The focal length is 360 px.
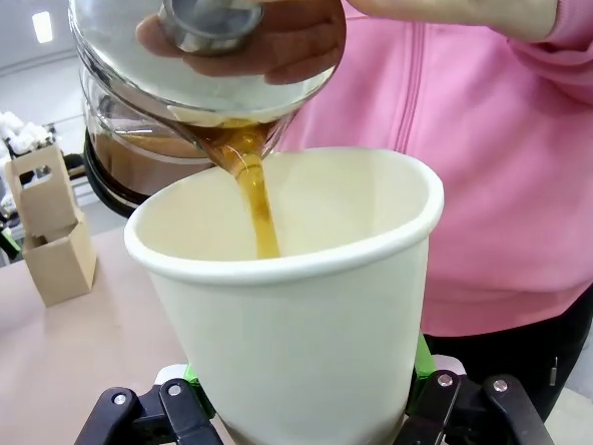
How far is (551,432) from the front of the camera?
0.86 meters

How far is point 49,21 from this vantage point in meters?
3.03

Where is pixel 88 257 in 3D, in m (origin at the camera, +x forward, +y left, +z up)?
(0.529, 0.339, -0.054)

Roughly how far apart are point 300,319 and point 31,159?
57.7 centimetres

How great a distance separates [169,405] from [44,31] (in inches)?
195.57

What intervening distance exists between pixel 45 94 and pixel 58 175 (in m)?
5.97

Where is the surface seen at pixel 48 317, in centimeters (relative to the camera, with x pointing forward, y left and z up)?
(41.7, 34.8, -13.0)

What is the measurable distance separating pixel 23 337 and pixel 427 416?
501 millimetres

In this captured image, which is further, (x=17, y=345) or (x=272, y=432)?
(x=17, y=345)

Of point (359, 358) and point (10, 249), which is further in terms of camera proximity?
point (10, 249)

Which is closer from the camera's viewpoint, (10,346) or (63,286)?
(10,346)

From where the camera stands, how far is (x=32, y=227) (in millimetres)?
485

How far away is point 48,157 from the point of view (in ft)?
1.55

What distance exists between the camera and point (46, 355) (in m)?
0.33

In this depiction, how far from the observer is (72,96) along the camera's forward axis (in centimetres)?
499.6

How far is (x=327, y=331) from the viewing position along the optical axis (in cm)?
6.7

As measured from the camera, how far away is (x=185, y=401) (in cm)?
8.9

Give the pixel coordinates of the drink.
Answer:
(253, 202)
